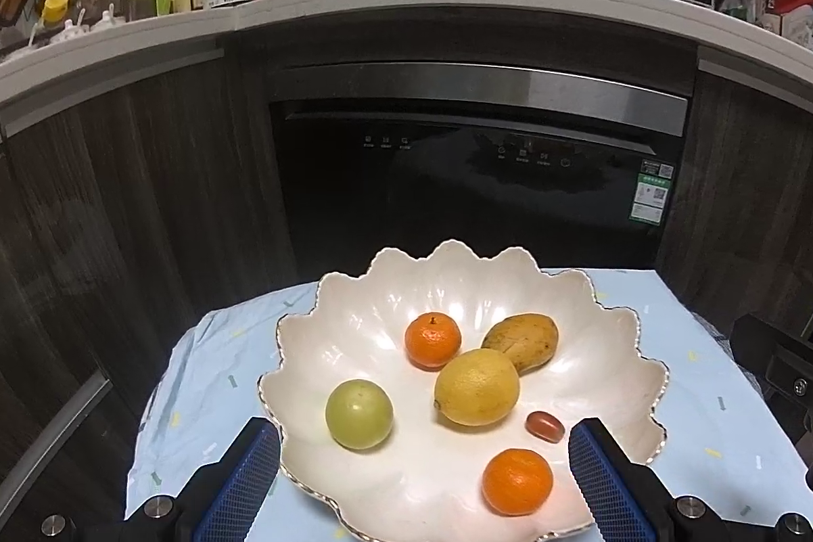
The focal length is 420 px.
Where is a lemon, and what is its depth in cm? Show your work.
Pixel: (479, 383)
Edge pixels: (435, 387), (519, 387)
Apparent size = 519 - 435 = 84 px
Real size: about 5.9 cm
Distance from the camera = focal length * real size / apparent size = 420 * 5.9 / 84 = 29.5 cm
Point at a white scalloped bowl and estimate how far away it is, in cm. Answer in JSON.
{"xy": [412, 493], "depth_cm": 25.8}
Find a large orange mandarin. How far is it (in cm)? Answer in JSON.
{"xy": [517, 481], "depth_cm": 22.9}
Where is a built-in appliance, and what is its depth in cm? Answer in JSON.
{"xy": [400, 154], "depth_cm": 55.2}
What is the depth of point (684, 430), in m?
0.290
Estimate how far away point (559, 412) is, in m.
0.310
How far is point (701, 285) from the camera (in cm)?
50.6
